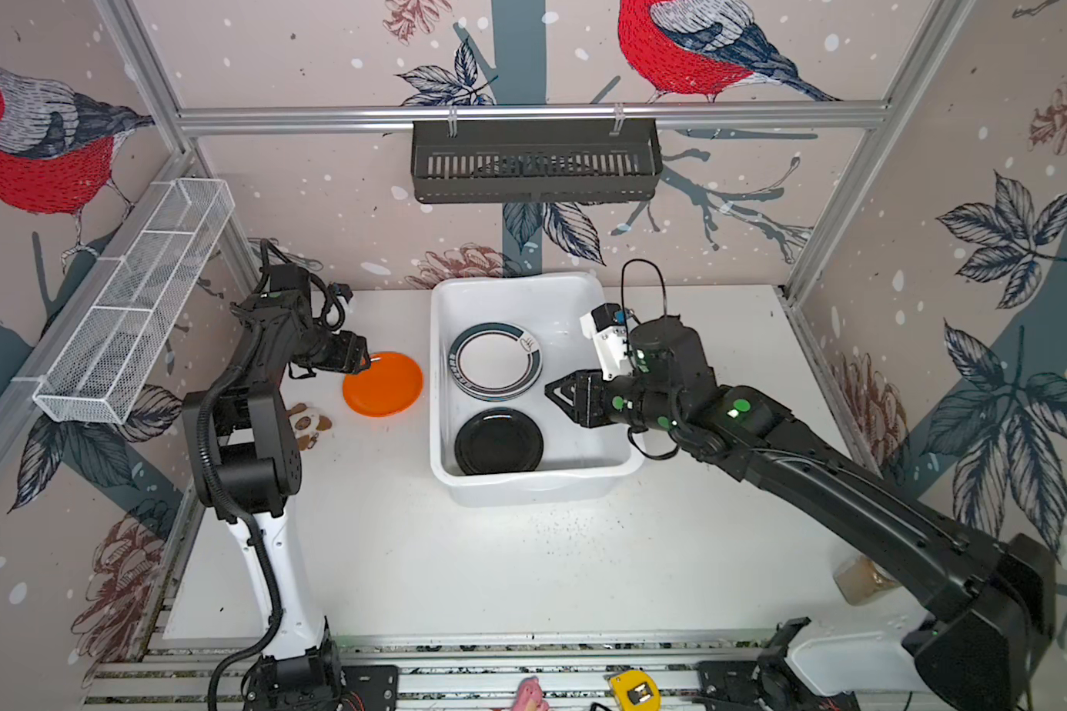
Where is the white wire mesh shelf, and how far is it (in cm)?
(182, 217), 92.6 cm
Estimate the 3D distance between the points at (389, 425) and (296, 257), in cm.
45.5
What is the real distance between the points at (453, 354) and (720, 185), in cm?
61.2
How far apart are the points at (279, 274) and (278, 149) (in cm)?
32.1
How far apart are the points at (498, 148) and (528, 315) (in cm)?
31.2
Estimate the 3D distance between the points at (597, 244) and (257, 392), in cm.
82.0
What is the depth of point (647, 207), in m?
1.124
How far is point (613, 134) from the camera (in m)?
0.949
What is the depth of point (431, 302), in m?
1.028
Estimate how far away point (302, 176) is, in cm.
106.8
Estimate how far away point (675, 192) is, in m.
1.105
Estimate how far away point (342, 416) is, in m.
1.048
